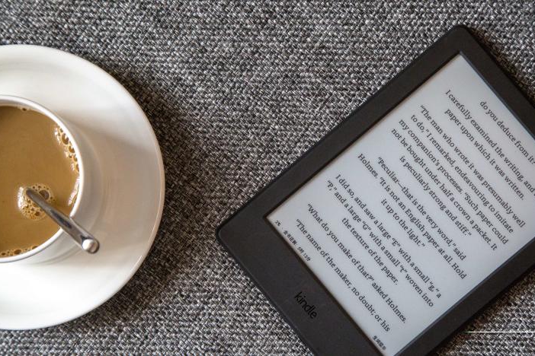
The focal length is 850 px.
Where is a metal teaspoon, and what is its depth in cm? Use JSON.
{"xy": [65, 224], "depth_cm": 38.5}
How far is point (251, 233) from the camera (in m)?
0.444
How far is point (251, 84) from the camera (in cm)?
45.5
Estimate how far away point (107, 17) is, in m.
0.455
